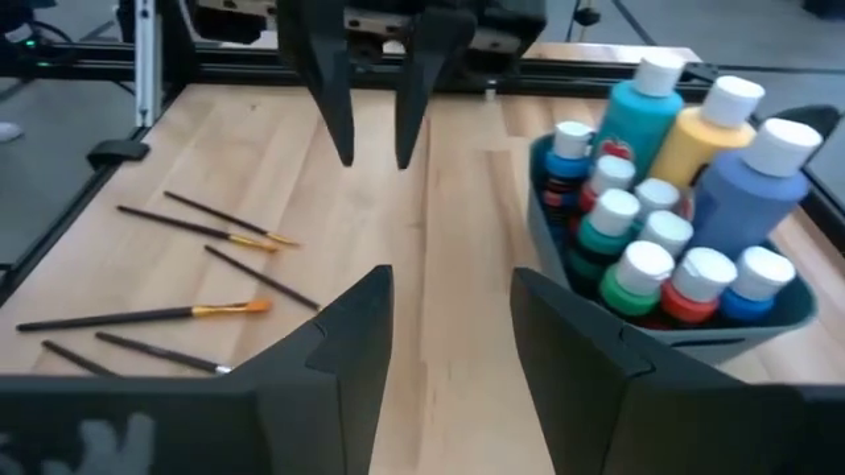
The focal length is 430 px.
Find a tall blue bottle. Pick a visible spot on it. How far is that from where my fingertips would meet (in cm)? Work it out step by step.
Where the fingertips would meet: pixel (460, 312), depth ~ 10.9 cm
Tall blue bottle: pixel (647, 103), depth ~ 29.8 cm
Ahead = object depth - fingertip depth = 29.8 - 10.9 = 18.9 cm
Right of the fingertips ~ 15.0 cm
Down from the fingertips ~ -11.4 cm
Total distance = sqrt(ahead**2 + right**2 + down**2) = sqrt(18.9**2 + 15.0**2 + (-11.4)**2) = 26.7 cm
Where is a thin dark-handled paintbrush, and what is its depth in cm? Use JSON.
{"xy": [165, 219], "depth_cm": 40.1}
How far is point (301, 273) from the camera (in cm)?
36.5
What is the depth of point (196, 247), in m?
0.382
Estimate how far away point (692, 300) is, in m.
0.256
